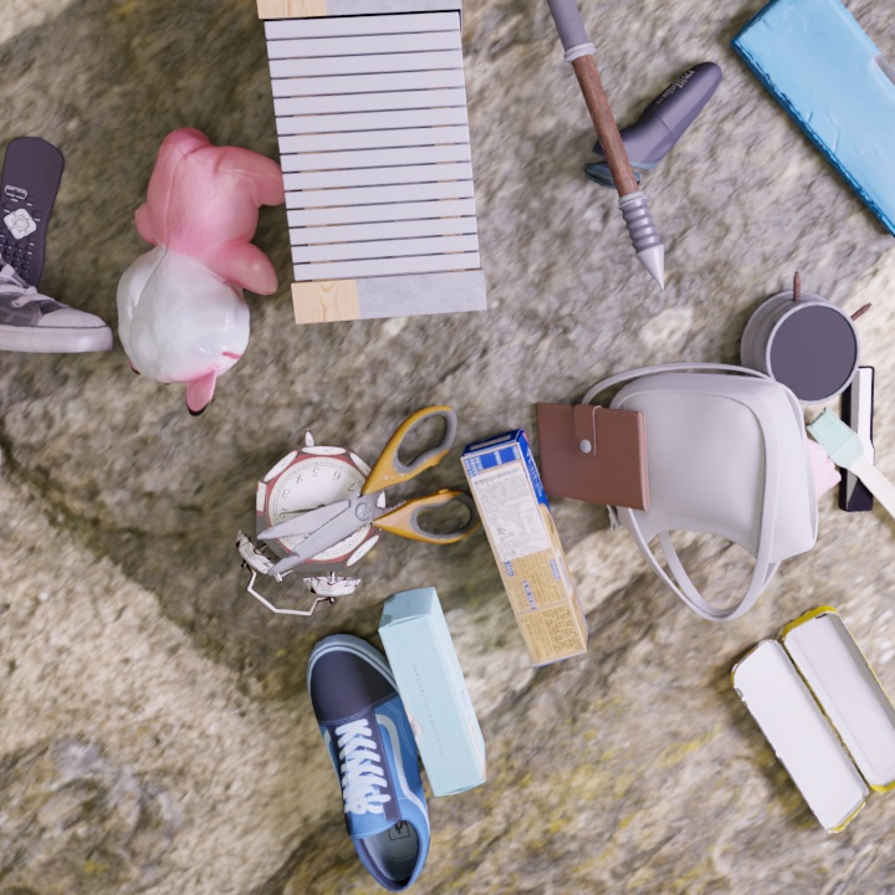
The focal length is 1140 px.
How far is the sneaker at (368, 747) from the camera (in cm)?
103.1
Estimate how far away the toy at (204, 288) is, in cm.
91.7
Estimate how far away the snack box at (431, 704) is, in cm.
103.4
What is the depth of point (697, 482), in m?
0.96
